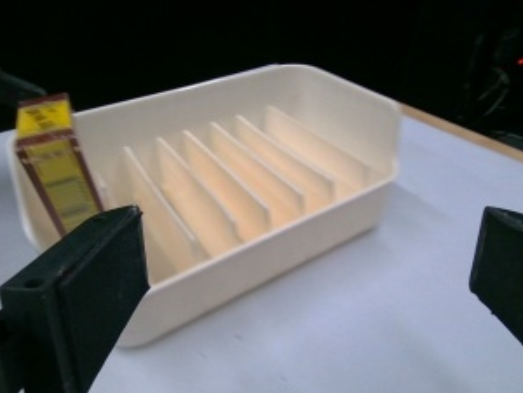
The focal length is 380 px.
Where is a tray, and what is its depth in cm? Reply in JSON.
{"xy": [272, 236], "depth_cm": 21.7}
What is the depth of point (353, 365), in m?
0.210
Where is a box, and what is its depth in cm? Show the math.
Location: (58, 165)
Edge pixels: (26, 173), (81, 156)
Size in pixels = √((81 - 26)² + (173 - 156)²) = 58 px
Physical size ≈ 2.3 cm
Depth = focal length · physical size / size in pixels = 380 · 2.3 / 58 = 15.1 cm
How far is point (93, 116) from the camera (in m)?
0.262
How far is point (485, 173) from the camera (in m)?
0.353
